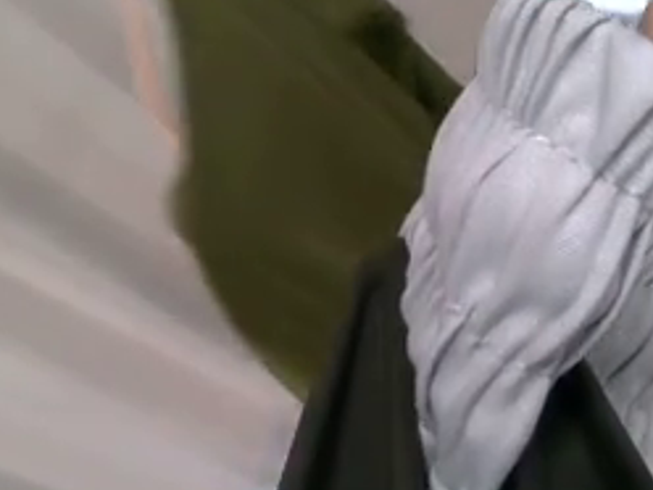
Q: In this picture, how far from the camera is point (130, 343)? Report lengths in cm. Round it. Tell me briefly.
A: About 133 centimetres from the camera.
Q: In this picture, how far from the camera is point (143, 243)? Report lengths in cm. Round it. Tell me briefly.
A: About 130 centimetres from the camera.
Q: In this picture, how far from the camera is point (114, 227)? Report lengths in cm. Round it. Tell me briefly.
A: About 127 centimetres from the camera.
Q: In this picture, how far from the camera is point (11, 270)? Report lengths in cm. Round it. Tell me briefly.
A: About 119 centimetres from the camera.
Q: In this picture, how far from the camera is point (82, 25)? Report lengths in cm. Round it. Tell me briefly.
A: About 116 centimetres from the camera.
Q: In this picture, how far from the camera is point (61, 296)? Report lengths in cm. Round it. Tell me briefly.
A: About 125 centimetres from the camera.
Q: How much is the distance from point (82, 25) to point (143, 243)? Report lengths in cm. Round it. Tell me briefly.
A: approx 33 centimetres
